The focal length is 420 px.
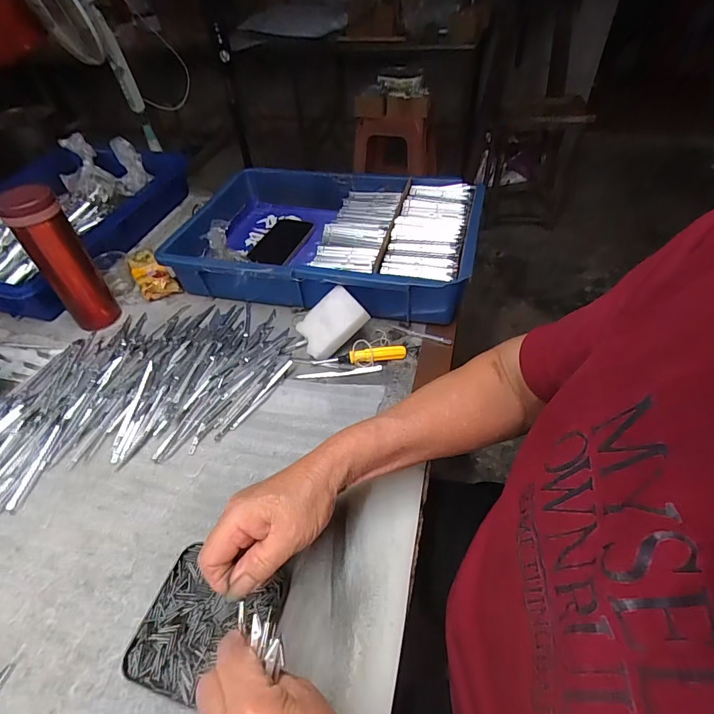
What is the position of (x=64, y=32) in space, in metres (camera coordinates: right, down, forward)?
(-0.967, -1.074, 1.378)

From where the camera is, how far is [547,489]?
0.862ft

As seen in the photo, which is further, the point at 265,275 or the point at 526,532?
the point at 265,275

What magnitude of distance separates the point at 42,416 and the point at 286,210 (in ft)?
1.614

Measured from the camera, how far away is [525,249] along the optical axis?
61.60 inches

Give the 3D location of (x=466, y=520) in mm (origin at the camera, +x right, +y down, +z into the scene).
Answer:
(134, 200, 508)

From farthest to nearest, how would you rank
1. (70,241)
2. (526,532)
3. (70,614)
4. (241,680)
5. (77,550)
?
(70,241), (77,550), (70,614), (526,532), (241,680)

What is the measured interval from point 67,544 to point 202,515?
12.0 centimetres

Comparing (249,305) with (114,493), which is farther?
(249,305)

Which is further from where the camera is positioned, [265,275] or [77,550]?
[265,275]

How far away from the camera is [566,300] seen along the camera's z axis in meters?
1.404

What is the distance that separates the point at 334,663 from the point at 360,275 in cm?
38.0

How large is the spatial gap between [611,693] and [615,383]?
145 mm

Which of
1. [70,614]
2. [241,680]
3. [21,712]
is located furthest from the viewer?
[70,614]

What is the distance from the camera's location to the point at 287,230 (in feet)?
2.331

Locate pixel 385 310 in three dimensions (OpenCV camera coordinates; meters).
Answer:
(0.038, -0.061, 0.550)

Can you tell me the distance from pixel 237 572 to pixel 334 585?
102mm

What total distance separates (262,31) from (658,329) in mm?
1835

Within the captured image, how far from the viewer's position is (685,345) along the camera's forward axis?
201mm

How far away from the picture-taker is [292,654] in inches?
12.10

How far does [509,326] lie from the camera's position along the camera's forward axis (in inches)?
54.76

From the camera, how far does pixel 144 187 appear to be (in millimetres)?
732

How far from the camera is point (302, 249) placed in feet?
2.217
